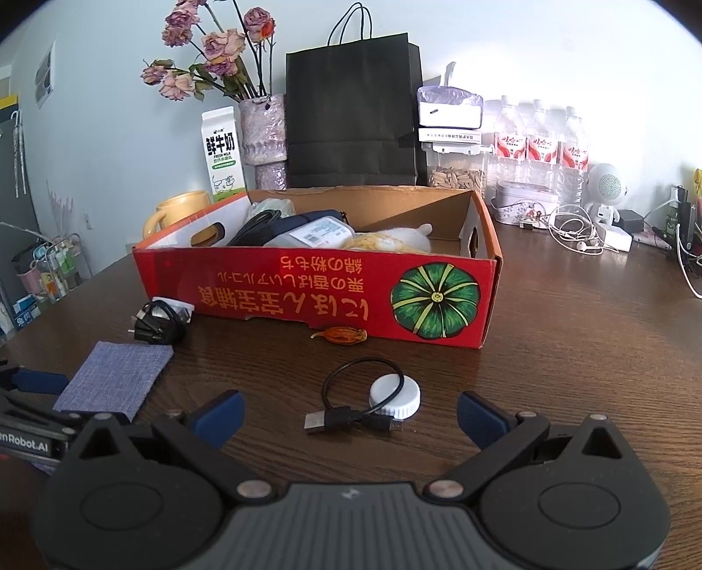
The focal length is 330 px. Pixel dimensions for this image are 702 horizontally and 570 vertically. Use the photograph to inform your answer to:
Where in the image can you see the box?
(307, 290)

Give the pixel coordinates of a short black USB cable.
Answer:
(351,417)

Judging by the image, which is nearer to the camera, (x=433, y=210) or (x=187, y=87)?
(x=433, y=210)

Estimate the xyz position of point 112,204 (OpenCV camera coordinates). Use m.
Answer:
(-1.018, -0.477, 1.057)

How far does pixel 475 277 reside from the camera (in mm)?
193

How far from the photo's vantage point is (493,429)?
9.5cm

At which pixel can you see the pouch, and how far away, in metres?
(116,379), 0.209 metres

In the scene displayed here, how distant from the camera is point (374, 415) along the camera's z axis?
17.5 centimetres

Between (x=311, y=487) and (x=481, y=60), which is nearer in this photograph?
(x=311, y=487)

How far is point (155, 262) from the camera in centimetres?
26.4

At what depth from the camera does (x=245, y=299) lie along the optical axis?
0.844 feet

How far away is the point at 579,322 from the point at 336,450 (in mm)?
237

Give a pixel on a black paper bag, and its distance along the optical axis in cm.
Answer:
(353,114), 50.4 cm

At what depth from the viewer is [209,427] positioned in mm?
95

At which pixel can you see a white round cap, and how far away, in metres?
[399,401], 0.179 metres

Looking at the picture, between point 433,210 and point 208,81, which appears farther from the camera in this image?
point 208,81

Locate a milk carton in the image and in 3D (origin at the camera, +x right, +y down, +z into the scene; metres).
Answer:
(224,151), at (-0.261, -0.337, 0.573)

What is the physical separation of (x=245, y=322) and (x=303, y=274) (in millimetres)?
81

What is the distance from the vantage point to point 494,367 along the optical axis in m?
0.21

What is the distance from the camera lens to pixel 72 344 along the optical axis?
0.858ft

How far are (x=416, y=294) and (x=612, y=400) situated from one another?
16.0cm

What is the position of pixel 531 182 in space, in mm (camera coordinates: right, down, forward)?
(329, -246, 497)

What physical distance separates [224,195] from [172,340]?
0.48 m
